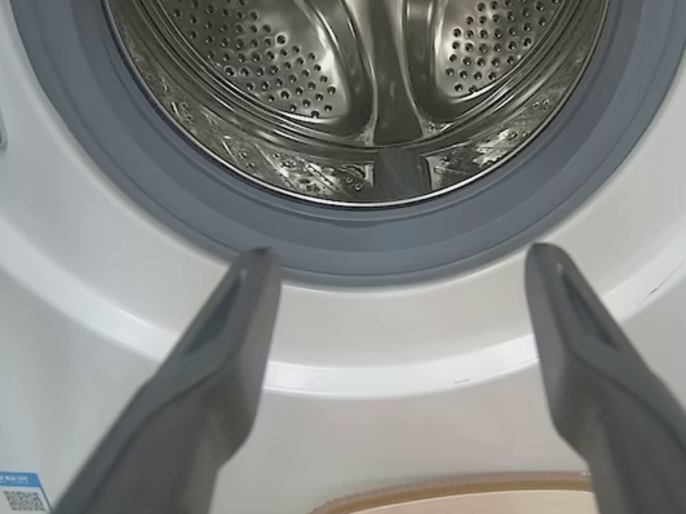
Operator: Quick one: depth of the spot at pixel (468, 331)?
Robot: 0.43 metres
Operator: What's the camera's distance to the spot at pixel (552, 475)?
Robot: 0.49 metres
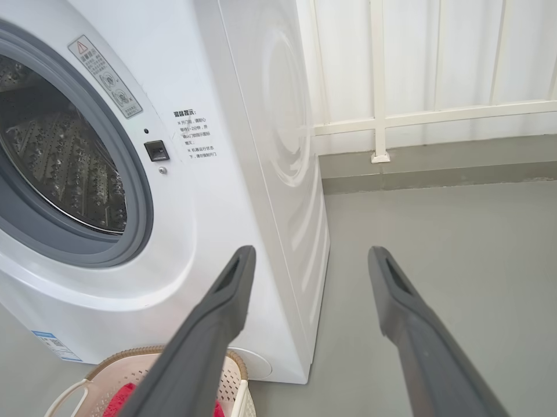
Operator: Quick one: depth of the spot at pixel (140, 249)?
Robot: 0.44 metres
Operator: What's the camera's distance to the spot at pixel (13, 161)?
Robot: 0.51 metres
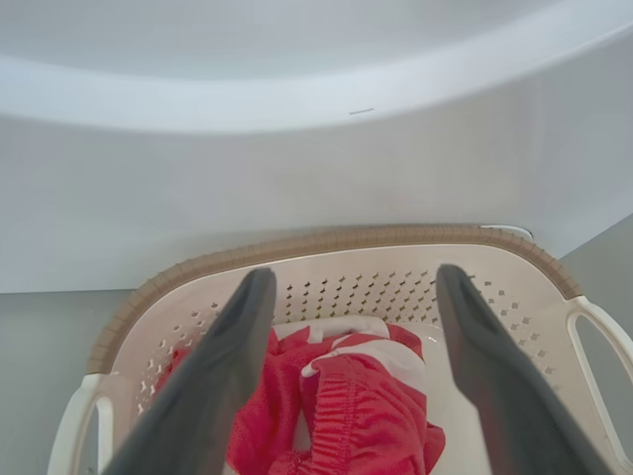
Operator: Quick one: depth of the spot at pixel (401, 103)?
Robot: 0.18 metres
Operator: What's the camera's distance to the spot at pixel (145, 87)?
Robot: 0.17 metres
